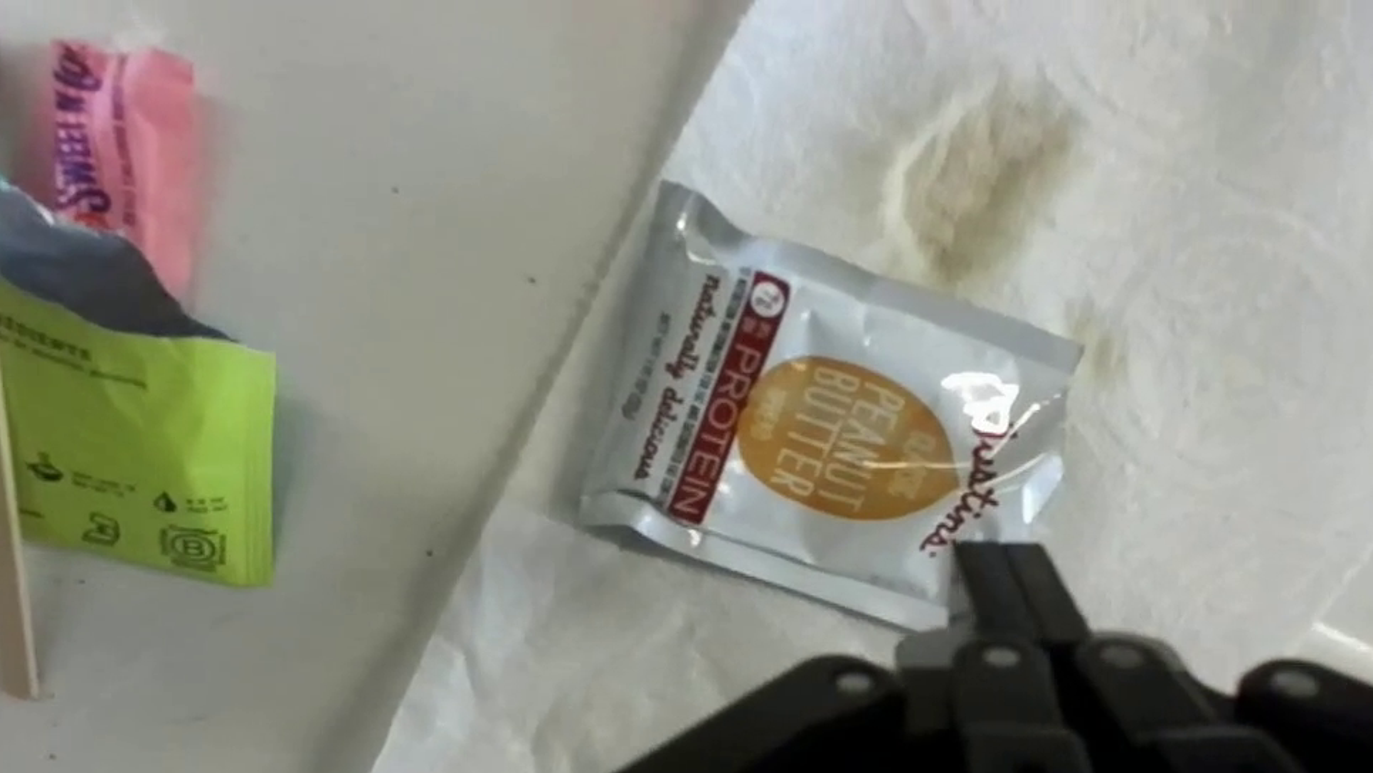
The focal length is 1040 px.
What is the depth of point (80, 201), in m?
0.191
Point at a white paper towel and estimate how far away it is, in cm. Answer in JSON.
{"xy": [1313, 313], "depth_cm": 22.9}
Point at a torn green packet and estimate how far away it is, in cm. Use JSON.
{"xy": [152, 442], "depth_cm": 19.1}
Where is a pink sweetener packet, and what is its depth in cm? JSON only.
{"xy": [152, 155], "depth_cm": 19.1}
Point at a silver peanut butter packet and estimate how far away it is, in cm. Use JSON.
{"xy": [837, 434], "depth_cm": 21.5}
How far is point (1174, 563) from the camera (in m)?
0.243
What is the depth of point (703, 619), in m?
0.233
